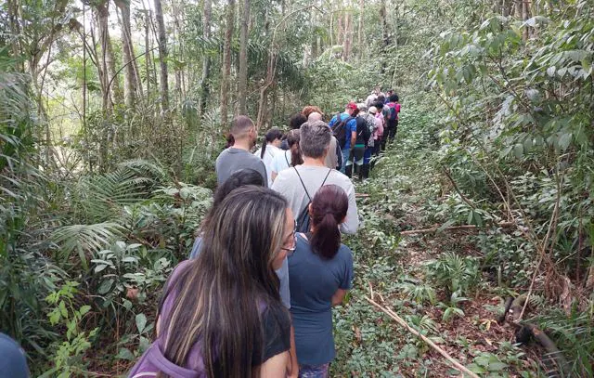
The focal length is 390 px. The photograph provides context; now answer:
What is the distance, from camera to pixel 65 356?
2.24 m

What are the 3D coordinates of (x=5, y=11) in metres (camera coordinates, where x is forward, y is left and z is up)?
(3.74, 2.78, 1.69)

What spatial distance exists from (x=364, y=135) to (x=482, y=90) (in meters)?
2.36

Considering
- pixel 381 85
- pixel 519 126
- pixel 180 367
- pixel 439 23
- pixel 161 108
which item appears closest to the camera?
pixel 180 367

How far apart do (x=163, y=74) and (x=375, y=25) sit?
1579 cm

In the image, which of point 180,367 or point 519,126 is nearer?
point 180,367

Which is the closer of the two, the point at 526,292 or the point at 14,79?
the point at 14,79

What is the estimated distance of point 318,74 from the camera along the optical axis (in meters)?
11.5

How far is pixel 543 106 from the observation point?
9.00 feet

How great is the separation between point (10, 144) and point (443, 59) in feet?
10.3

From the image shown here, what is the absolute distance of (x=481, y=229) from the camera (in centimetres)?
478

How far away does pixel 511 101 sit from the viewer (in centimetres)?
283

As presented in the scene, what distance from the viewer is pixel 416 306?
3.75 meters

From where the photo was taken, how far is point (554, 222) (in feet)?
11.2

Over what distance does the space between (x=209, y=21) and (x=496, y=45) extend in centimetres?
689

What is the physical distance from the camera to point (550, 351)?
2.93m

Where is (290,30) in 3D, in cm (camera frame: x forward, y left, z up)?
(1075, 17, 434)

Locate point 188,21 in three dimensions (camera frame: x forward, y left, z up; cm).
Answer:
(844, 232, 359)

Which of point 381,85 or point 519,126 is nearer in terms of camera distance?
point 519,126

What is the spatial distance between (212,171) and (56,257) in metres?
3.33

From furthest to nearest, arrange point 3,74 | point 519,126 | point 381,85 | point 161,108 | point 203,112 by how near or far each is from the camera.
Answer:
point 381,85, point 203,112, point 161,108, point 519,126, point 3,74

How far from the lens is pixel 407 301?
150 inches

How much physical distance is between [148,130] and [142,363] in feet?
15.3
